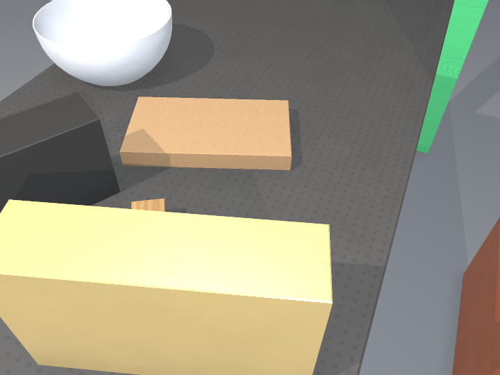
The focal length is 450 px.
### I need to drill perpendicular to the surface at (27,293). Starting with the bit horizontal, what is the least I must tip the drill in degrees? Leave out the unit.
0

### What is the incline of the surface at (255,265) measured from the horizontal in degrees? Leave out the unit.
0

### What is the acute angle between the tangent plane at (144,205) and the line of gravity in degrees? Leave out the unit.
90

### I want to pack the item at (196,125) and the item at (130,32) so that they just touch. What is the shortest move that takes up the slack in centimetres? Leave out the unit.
4.0

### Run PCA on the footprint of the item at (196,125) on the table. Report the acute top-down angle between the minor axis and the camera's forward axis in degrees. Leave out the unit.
1

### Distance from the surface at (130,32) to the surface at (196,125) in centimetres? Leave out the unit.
25.8

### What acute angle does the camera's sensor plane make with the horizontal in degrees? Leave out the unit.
44

